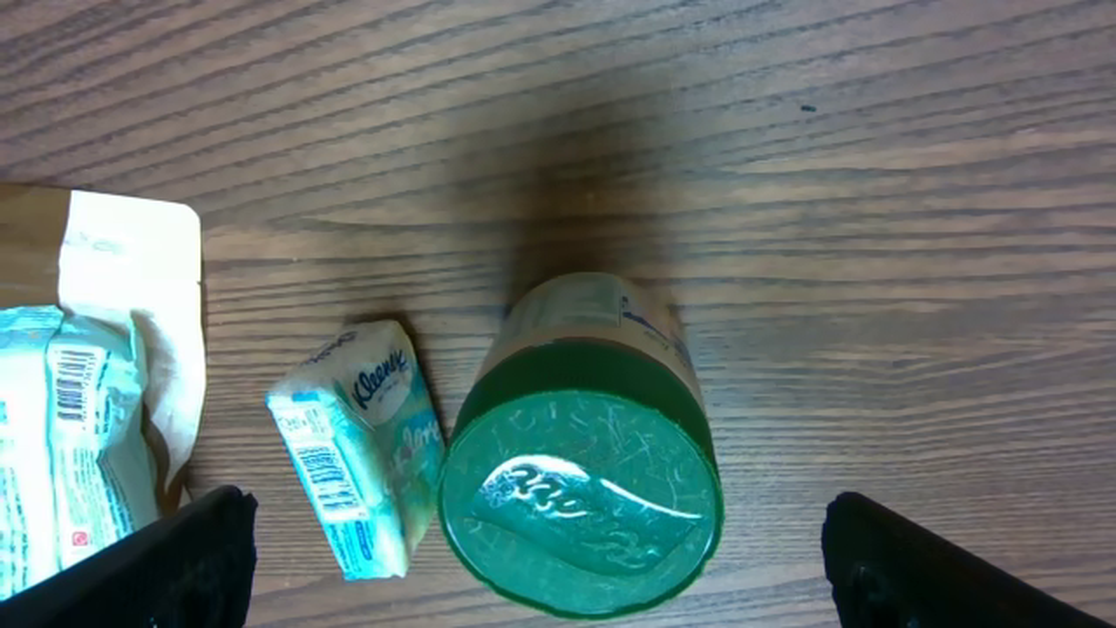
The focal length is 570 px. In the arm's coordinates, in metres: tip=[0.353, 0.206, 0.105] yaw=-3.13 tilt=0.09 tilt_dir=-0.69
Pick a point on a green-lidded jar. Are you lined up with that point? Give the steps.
Green-lidded jar: pixel (579, 498)
Spot straight below the gripper: (561, 431)
Error right in the picture: about 0.005 m
Error up in the picture: about -0.017 m
Picture right, in the arm's axes = (cos(yaw), sin(yaw)) = (cos(-3.13), sin(-3.13)) = (-1.000, -0.012)
Picture up, in the arm's axes = (-sin(yaw), cos(yaw)) = (0.012, -1.000)
Move = error right * picture right + error up * picture up = 0.005 * (-1.000, -0.012) + (-0.017) * (0.012, -1.000) = (-0.005, 0.017) m
Target = tip + move = (0.353, 0.206) + (-0.005, 0.017) = (0.348, 0.223) m
Length of the move = sqrt((-0.005)^2 + 0.017^2) = 0.018 m
Lined up (within 0.02 m)? 0.018 < 0.02, so yes
